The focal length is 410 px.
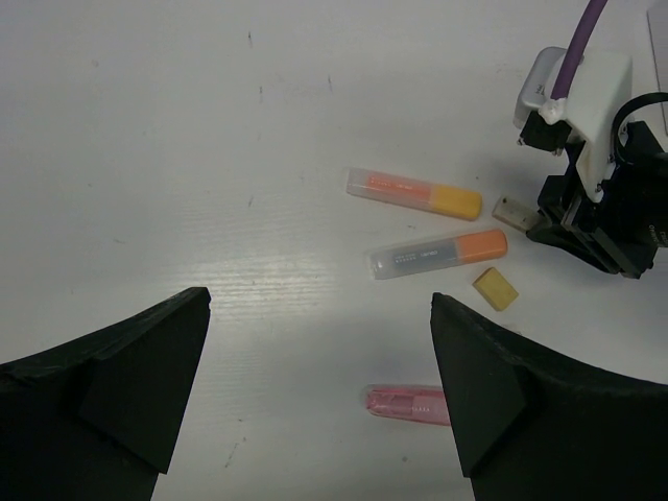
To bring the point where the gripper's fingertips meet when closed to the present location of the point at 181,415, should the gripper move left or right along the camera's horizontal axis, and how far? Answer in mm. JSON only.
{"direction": "left", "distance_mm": 41}

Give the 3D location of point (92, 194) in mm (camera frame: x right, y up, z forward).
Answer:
(-209, 52, 352)

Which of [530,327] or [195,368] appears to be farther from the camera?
[530,327]

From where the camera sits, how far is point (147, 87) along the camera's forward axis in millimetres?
369

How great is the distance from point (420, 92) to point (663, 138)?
9.35 inches

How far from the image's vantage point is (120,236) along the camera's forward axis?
0.35 m

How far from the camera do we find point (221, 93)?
37.2 cm

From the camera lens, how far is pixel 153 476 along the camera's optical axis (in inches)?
4.22

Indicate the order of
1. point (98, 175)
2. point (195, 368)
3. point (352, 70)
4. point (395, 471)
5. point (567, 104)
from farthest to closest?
point (352, 70) → point (98, 175) → point (395, 471) → point (567, 104) → point (195, 368)

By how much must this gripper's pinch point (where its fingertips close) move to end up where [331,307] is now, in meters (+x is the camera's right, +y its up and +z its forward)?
(0.004, -0.028, 0.200)

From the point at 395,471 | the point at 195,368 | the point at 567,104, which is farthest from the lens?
the point at 395,471

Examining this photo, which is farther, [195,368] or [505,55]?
[505,55]

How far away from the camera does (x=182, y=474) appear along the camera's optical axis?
32.5 cm

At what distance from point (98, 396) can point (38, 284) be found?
0.33 metres

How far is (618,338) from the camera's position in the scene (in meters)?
0.36

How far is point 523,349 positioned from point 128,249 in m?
0.34

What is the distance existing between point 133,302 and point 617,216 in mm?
357

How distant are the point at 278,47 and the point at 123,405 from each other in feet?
1.21

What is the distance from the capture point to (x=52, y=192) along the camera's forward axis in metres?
0.35

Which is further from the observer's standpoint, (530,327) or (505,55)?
(505,55)

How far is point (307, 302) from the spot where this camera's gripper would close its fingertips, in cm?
20.1

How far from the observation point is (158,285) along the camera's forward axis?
0.34 meters

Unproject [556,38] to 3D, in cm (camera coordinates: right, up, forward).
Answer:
(21.8, 21.2, 39.7)

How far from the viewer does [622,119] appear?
21.7cm

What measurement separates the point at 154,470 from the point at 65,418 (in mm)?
45

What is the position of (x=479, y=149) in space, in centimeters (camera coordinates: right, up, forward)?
(13.4, 9.6, 37.6)

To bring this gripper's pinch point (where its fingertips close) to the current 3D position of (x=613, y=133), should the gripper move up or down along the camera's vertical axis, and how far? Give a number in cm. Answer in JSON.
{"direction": "up", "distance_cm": 8.3}
